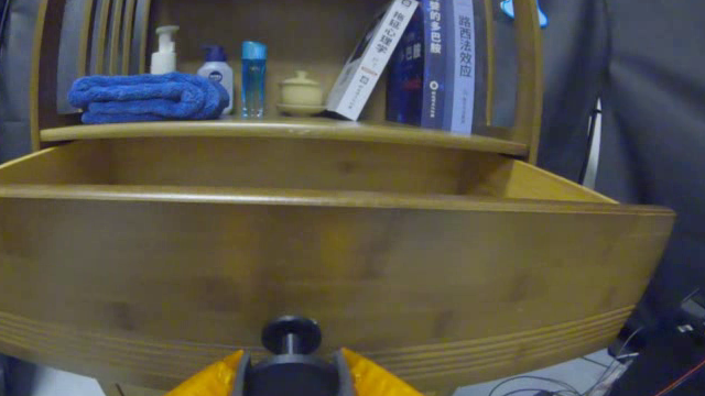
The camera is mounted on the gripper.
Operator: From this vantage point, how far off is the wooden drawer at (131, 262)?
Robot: Approximately 129 mm.
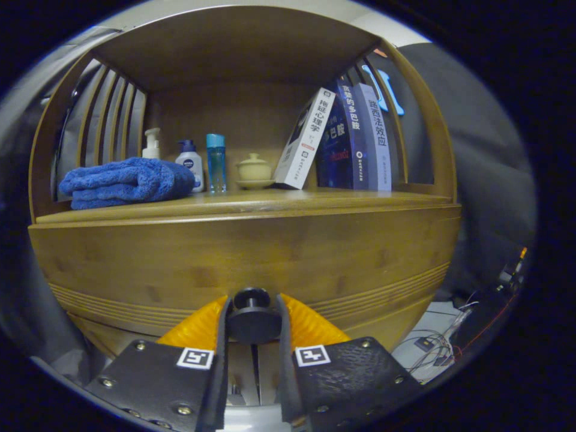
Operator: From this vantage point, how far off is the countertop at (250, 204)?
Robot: Approximately 129 mm.
